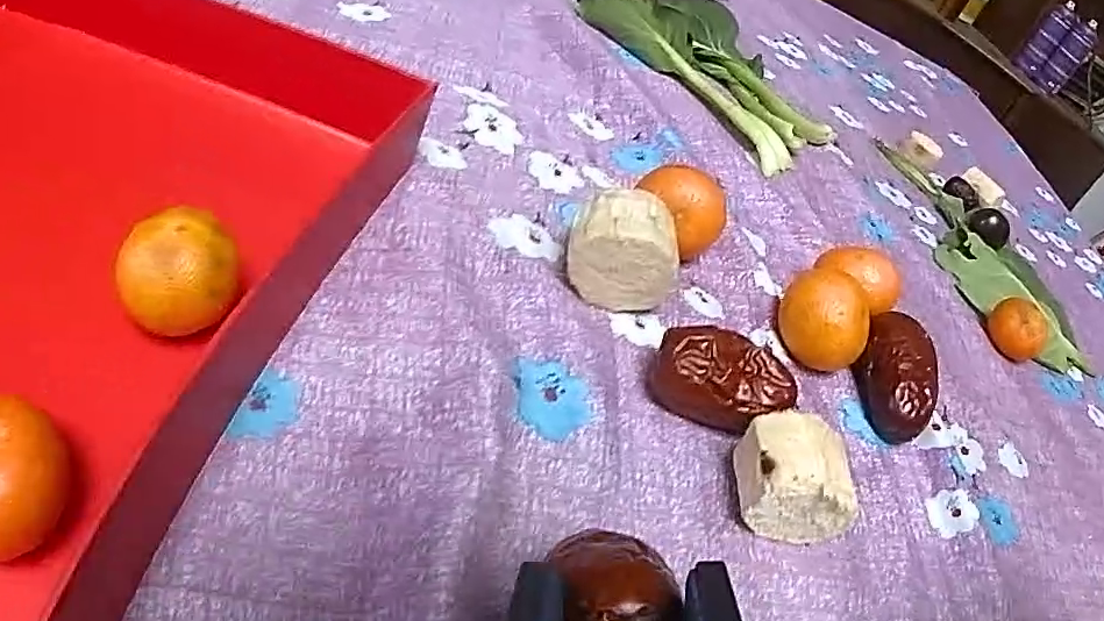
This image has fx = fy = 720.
(1) Is the width of the big brown-red date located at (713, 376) small enough for fingers that open to 6 cm?
(A) Yes (B) No
Solution: A
(2) Would a person carrying the cloth located at (1055, 549) over to the big brown-red date have to move it toward the right or the left side of the photo?
(A) left (B) right
Solution: A
(3) Assuming the camera doesn't move, which way should the orange located at (176, 265) be pushed sideways so it sits in the horizontal centre of the image?
(A) right (B) left
Solution: A
(4) Moving the cloth located at (1055, 549) so it sits at the orange located at (176, 265): farther from the camera, or closer to the camera?
(A) farther (B) closer
Solution: B
